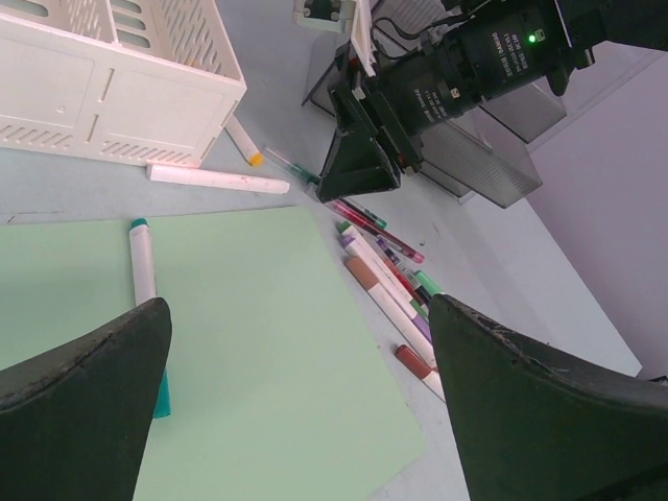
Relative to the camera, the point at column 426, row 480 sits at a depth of 32 cm.
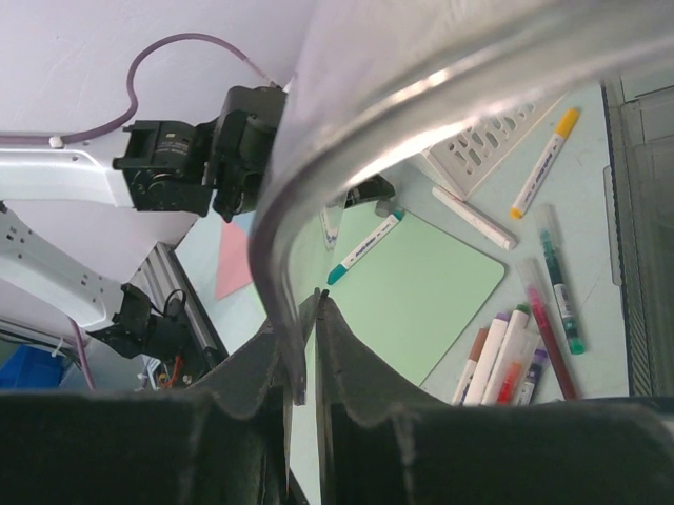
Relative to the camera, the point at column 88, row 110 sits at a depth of 77 cm.
